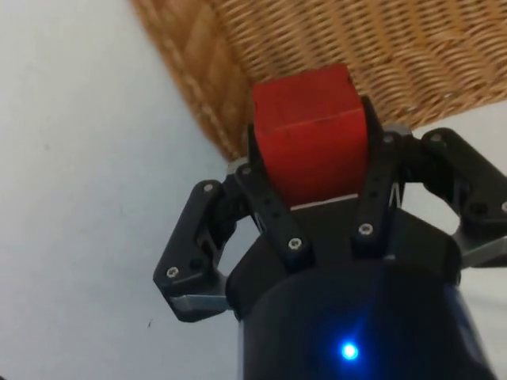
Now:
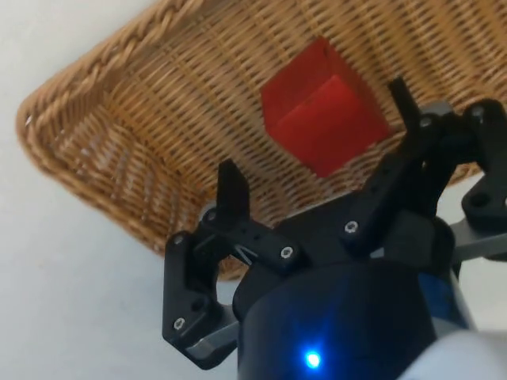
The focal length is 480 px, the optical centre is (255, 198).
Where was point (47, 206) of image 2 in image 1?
[80, 68]
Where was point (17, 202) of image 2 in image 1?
[47, 57]
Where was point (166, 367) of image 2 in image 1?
[145, 292]
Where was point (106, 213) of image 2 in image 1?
[168, 60]
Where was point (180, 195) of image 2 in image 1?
[231, 74]
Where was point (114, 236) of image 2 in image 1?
[139, 121]
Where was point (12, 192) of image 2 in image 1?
[46, 43]
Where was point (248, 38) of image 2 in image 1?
out of view
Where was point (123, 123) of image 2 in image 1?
out of view
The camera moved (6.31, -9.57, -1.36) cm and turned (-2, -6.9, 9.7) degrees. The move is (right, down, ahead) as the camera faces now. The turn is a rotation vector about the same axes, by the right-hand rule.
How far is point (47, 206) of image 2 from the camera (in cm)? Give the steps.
Match in image 1: (80, 68)
Lens distortion: small
Corrected for the turn = (80, 68) rotated by (2, 6.9, -9.7) degrees = (122, 81)
Shift in y = 81 - 206 = -125 px
Pixels from centre = 81 - 198 = -117 px
Depth = (focal length * move down - pixels from centre * move ahead) / shift = (480 * (-9.57) - (-117) * (-1.36)) / (-125) = (-4593.6 - 159.12) / (-125) = -4752.72 / (-125) = 38.0 cm
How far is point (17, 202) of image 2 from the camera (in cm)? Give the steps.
Match in image 1: (47, 57)
Lens distortion: small
Corrected for the turn = (47, 57) rotated by (2, 6.9, -9.7) degrees = (90, 77)
Shift in y = 77 - 202 = -125 px
Pixels from centre = 77 - 198 = -121 px
Depth = (focal length * move down - pixels from centre * move ahead) / shift = (480 * (-9.57) - (-121) * (-1.36)) / (-125) = (-4593.6 - 164.56) / (-125) = -4758.16 / (-125) = 38.1 cm
